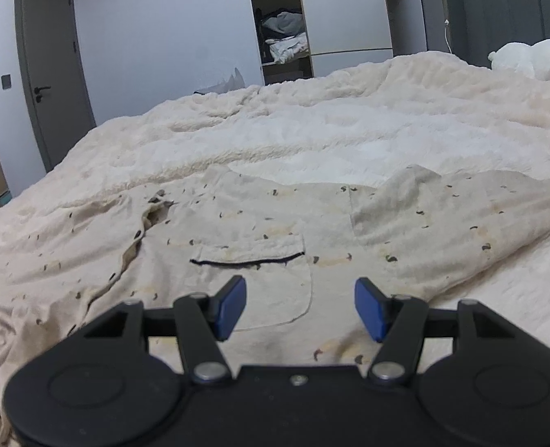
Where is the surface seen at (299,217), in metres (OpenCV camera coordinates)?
(0.026, -0.006, 0.327)

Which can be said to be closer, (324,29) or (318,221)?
(318,221)

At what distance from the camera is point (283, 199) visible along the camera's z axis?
1.210 ft

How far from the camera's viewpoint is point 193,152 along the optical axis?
639 mm

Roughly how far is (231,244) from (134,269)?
10.1 cm

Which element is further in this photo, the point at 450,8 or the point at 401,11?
the point at 401,11

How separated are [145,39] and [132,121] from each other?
50.30 inches

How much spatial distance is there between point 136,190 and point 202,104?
0.770 meters

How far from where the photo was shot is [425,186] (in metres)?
0.334

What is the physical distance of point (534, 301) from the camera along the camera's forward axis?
162 millimetres

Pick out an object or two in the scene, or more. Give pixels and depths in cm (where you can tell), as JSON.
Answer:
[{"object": "open wardrobe", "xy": [284, 14], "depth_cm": 169.1}, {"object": "grey door", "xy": [47, 67]}, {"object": "chest pocket", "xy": [251, 271]}, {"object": "fluffy cream bed cover", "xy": [333, 124]}, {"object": "grey headboard", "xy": [537, 6]}, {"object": "cream shirt", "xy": [277, 230], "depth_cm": 31.1}]

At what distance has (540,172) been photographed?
0.292 m

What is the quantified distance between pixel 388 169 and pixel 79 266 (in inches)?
17.00

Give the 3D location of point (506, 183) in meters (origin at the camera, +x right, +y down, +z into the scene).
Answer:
(0.286, -0.047, 0.295)

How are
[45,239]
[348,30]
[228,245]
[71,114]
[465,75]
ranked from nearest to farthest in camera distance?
[228,245] → [45,239] → [465,75] → [348,30] → [71,114]

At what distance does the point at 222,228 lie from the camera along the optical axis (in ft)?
1.084

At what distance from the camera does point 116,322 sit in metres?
0.080

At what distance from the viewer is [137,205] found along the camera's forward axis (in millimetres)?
411
